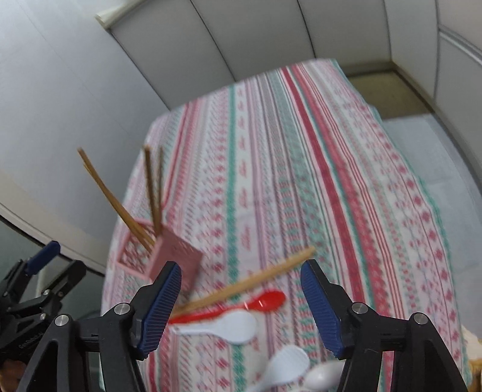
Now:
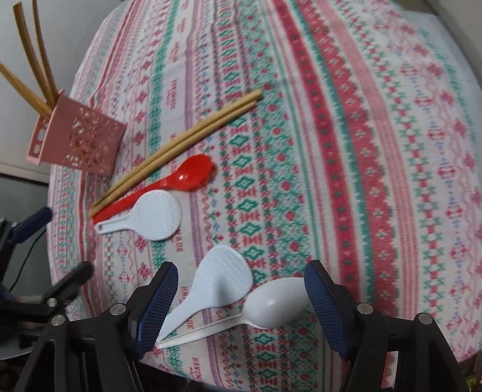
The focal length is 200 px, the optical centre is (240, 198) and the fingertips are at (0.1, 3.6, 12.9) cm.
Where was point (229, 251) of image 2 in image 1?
[293, 349]
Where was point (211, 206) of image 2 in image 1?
[281, 322]
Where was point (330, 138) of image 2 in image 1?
[357, 279]
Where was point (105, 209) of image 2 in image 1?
[184, 316]
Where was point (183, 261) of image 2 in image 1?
[258, 356]
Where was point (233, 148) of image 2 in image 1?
[296, 285]
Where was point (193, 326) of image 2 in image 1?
out of view
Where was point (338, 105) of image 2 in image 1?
[363, 256]
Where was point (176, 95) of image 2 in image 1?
[250, 240]
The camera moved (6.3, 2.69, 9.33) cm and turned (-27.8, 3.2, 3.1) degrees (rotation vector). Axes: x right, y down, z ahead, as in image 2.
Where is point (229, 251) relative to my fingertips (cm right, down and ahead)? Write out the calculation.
In image 1: (293, 349)
Lens distortion: too large to triangulate
Depth by eye: about 14.1 cm
Right of the camera = (x - centre x) * depth / focal length = (229 - 240) * 14.1 / 200 = -0.8 cm
Down from the camera = (y - centre y) * depth / focal length = (251 - 198) * 14.1 / 200 = 3.7 cm
From the fingertips = (right, down, depth) - fingertips = (-0.8, 3.7, 14.1) - (0.1, 3.6, 12.9) = (-0.9, 0.1, 1.2) cm
Between the fingers? maybe
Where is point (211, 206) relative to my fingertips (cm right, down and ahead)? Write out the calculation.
In image 1: (281, 322)
Lens distortion: too large to triangulate
Depth by eye: about 15.0 cm
Right of the camera = (x - centre x) * depth / focal length = (211 - 240) * 15.0 / 200 = -2.2 cm
Down from the camera = (y - centre y) * depth / focal length = (206 - 198) * 15.0 / 200 = 0.6 cm
From the fingertips = (right, down, depth) - fingertips = (-2.2, 0.6, 15.0) - (0.1, 3.6, 12.9) = (-2.3, -3.0, 2.1) cm
Between the fingers? no
